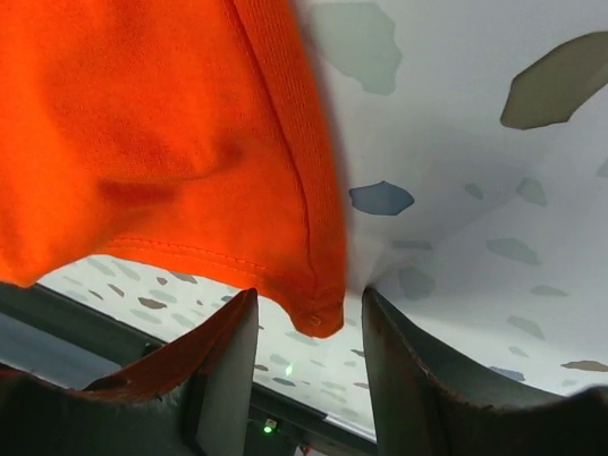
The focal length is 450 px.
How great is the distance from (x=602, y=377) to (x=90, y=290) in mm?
246

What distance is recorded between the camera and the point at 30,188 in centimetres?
12.3

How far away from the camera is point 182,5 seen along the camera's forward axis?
79 mm

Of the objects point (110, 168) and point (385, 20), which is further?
point (110, 168)

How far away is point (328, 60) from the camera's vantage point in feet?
0.27

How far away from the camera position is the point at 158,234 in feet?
0.48

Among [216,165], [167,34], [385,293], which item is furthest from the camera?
[385,293]

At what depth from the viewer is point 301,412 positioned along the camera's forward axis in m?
0.32

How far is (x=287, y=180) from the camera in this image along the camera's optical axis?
0.11 meters

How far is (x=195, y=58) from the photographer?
87 millimetres

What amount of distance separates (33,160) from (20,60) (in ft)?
0.09

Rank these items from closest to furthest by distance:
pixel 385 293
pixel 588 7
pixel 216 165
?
pixel 588 7, pixel 216 165, pixel 385 293

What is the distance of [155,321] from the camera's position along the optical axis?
0.844ft

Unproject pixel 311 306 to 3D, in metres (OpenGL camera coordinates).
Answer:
(0.002, -0.026, -0.145)

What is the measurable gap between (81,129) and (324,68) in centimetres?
6.0

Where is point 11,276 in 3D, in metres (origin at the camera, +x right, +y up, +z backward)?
(-0.096, -0.016, -0.147)

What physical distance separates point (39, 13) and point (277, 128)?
0.05 meters

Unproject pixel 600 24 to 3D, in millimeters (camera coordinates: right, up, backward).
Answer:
(42, 29, -62)

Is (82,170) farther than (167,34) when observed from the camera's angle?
Yes

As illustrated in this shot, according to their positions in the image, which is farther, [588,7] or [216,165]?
[216,165]

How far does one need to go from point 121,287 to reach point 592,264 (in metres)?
0.20

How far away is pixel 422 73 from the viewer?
7.7cm

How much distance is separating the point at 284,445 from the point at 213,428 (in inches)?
10.19
